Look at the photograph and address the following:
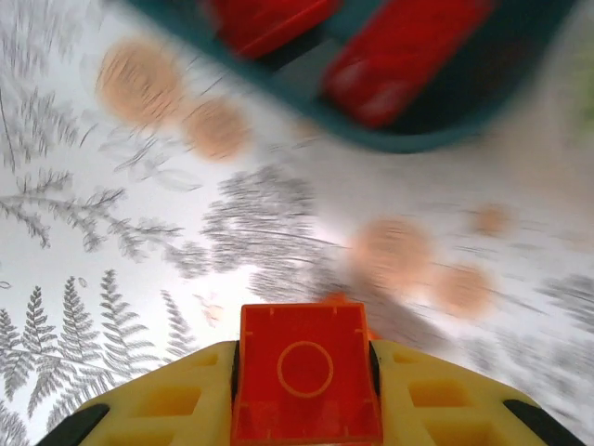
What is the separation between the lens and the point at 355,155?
0.177 m

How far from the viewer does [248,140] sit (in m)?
0.175

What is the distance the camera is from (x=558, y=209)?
18.1cm

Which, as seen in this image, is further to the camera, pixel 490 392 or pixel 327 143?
pixel 327 143

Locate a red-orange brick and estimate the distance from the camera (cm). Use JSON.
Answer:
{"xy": [306, 383], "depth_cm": 8.0}

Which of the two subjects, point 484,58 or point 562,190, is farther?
point 562,190

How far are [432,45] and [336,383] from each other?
0.454ft

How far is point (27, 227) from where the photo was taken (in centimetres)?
17.7

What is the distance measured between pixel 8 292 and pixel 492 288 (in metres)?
0.245

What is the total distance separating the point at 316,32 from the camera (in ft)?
0.546

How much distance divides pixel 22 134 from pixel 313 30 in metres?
0.147

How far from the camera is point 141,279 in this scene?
0.592 ft

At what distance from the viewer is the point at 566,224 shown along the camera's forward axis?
18.2cm

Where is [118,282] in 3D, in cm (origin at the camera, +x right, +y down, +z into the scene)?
(-9.1, 3.0, 18.0)

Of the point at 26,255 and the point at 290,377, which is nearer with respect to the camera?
the point at 290,377

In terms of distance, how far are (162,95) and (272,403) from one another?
149 mm

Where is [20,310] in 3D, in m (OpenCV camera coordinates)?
(-0.141, 0.044, 0.181)

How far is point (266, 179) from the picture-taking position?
0.581 ft
